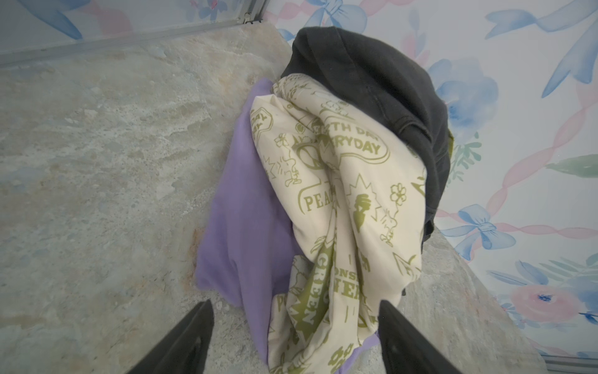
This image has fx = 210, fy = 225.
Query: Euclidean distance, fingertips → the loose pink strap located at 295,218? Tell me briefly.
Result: I can't see the loose pink strap here.
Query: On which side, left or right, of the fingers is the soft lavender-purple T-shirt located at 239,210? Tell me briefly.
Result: Left, no doubt.
